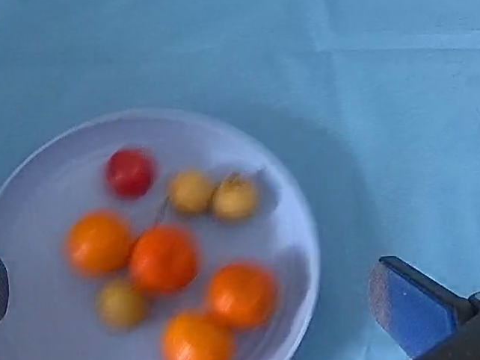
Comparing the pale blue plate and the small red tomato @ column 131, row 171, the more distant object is the small red tomato.
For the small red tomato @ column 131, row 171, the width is 3.0 centimeters.
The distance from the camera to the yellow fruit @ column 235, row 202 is 31.3 centimeters.
